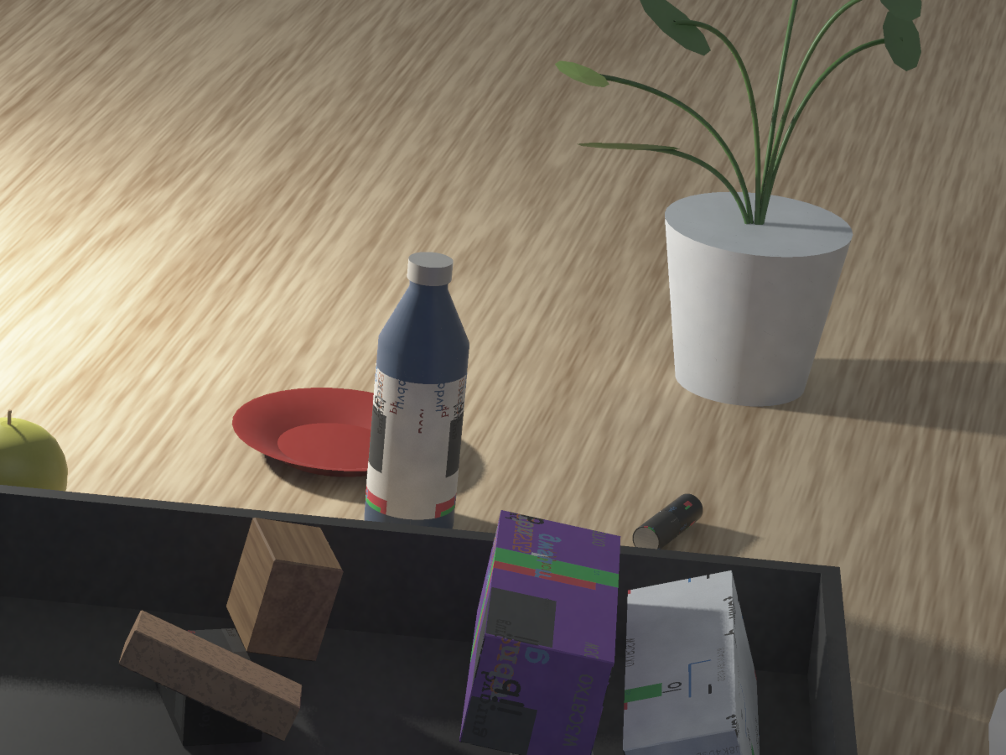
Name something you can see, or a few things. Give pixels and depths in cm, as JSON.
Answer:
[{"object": "battery", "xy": [668, 523], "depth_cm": 254.8}, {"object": "plate", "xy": [311, 429], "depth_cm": 268.4}]

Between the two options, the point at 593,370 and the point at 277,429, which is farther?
the point at 593,370

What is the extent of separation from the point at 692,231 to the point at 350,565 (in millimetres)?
524

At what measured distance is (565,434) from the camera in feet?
8.94

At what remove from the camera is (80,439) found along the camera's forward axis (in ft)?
8.66

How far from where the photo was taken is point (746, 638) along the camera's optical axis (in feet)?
7.58

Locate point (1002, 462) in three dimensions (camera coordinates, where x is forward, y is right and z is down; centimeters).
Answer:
(274.9, 36.8, 6.3)

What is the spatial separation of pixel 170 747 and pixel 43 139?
3.692 feet

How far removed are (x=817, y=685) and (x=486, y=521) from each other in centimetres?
35.3

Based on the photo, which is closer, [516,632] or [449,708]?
[516,632]

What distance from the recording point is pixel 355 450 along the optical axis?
8.712ft

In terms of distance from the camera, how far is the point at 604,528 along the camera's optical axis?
257.7 cm

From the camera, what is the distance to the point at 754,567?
2.36 meters

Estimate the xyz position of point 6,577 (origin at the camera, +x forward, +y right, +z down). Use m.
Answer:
(2.383, -0.317, 0.128)

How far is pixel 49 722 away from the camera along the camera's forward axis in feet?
7.33

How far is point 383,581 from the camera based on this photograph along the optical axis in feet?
7.78

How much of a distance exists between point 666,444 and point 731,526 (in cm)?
14.4

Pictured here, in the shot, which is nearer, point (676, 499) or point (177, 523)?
point (177, 523)
